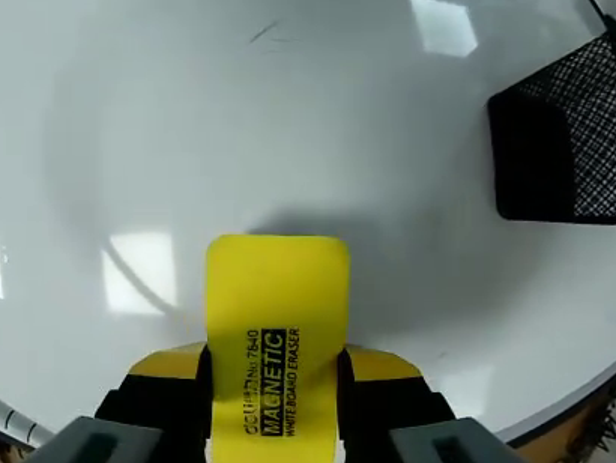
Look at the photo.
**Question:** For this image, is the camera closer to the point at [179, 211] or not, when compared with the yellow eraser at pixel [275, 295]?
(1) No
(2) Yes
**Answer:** 1

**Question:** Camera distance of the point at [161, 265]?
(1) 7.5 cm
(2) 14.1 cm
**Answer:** 2

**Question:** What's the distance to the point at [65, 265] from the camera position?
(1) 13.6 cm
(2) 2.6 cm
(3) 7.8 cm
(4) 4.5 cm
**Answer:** 1

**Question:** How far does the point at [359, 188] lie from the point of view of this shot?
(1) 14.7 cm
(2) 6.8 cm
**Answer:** 1

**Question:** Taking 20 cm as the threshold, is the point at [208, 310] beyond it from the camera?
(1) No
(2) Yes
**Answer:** 1

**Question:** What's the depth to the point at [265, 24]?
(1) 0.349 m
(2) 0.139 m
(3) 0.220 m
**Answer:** 2

